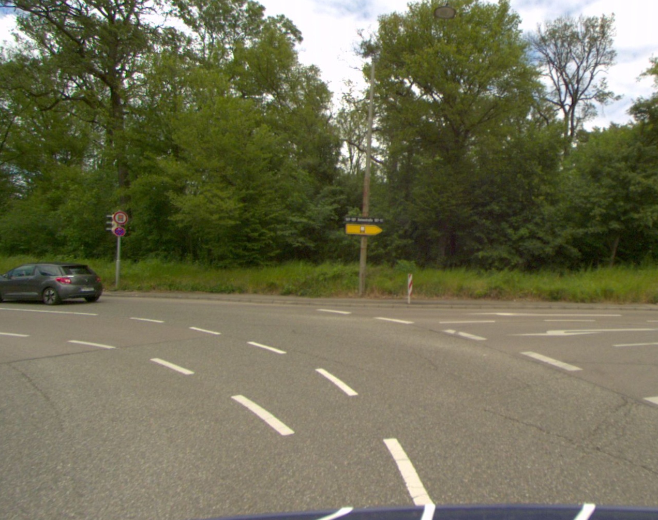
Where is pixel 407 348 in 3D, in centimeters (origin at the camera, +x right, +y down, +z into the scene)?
(163, 177, 919)

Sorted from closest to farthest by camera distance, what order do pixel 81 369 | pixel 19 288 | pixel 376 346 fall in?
pixel 81 369, pixel 376 346, pixel 19 288

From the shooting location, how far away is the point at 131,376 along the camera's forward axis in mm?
7807

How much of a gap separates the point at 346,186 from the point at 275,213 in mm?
4521

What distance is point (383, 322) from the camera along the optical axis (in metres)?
13.3

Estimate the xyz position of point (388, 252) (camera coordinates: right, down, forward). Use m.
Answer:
(3.06, -0.35, 22.66)

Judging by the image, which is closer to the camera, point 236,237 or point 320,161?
point 236,237

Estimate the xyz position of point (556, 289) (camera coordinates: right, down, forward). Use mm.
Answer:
(8773, 1132, 16593)

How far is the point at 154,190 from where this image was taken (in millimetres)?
28948

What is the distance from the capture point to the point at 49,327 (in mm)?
13886

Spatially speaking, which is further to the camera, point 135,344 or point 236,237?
point 236,237

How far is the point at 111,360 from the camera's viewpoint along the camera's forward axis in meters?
9.19

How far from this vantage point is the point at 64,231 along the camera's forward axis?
3154 centimetres

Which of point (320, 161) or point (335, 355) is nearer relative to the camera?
point (335, 355)

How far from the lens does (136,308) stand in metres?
18.0

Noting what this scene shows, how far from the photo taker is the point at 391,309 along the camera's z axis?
52.7ft

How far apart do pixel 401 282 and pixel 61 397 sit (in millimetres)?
13347

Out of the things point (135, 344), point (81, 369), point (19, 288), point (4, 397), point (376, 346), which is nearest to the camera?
point (4, 397)

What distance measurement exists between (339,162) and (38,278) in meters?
14.9

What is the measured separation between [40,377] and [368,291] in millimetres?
12140

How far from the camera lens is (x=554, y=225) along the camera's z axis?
66.3 feet

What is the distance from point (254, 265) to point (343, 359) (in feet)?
50.8

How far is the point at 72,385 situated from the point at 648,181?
2046cm
